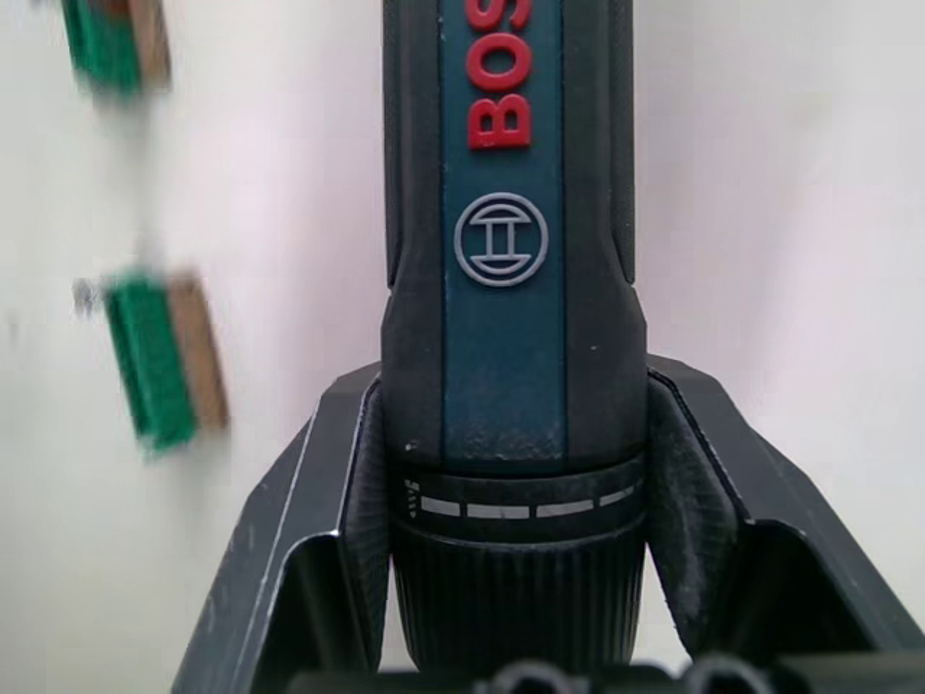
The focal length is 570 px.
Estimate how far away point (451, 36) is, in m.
0.07
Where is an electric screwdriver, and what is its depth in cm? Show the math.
Position in the image: (515, 326)
Edges: (382, 336), (645, 336)
Apparent span = 645 - 382 = 263 px
Actual span ≈ 3.5 cm
Distance from the camera = focal length * actual span / apparent span = 570 * 3.5 / 263 = 7.6 cm
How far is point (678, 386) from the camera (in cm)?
7.6
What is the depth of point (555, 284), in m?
0.07
